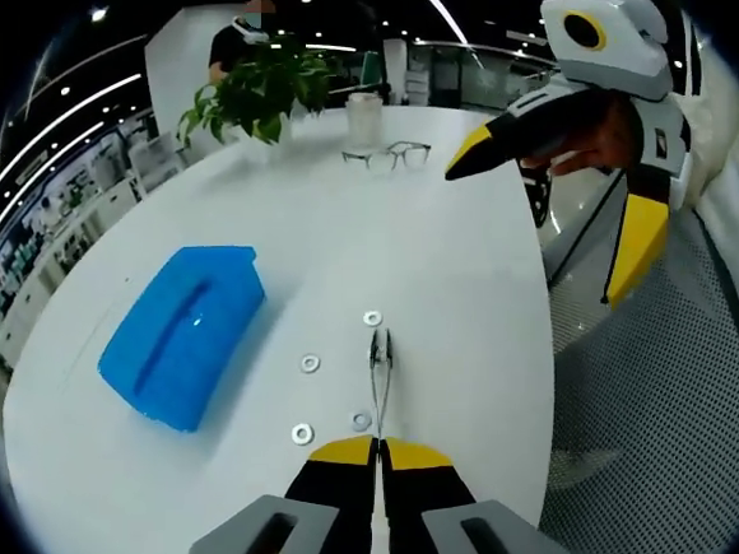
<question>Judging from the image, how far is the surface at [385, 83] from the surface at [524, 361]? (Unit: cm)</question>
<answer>192.7 cm.</answer>
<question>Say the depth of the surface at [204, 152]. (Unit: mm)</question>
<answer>2153 mm.</answer>
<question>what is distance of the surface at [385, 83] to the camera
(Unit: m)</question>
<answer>1.496 m.</answer>
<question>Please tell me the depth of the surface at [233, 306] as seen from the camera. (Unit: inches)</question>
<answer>8.2 in.</answer>
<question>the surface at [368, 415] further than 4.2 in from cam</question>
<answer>Yes.</answer>
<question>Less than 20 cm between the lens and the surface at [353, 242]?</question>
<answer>No.</answer>
